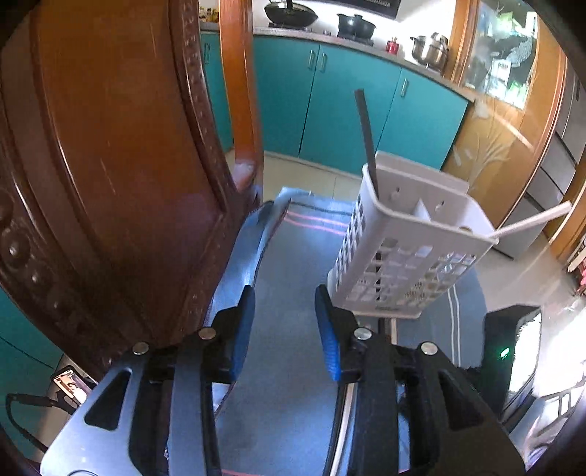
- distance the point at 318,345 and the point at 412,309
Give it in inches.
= 5.0
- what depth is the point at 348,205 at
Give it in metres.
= 0.354
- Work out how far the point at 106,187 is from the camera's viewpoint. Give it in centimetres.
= 7.3
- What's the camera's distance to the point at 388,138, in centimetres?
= 105.2
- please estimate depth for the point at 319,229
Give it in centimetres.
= 32.3
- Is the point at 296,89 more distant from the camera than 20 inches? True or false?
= true
